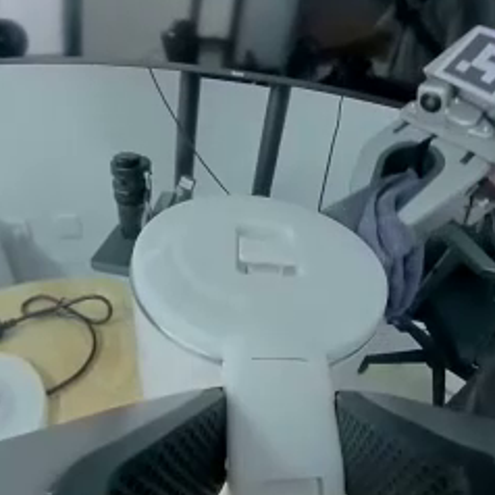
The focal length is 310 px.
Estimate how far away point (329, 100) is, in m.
0.961
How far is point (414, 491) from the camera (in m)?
0.062
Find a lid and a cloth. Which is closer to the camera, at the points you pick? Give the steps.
Lid: at (229, 267), depth ≈ 12.5 cm
Cloth: at (369, 211), depth ≈ 19.4 cm
Comparison: 12.5 < 19.4
Closer to the camera: lid
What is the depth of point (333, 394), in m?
0.102
